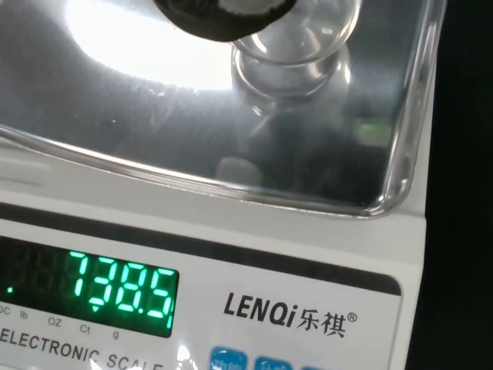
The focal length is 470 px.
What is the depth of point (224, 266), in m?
0.166
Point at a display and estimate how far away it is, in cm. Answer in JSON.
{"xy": [106, 290], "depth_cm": 17.6}
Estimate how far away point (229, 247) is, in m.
0.166
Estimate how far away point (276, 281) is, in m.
0.163
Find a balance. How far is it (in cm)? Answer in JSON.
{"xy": [235, 227], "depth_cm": 16.6}
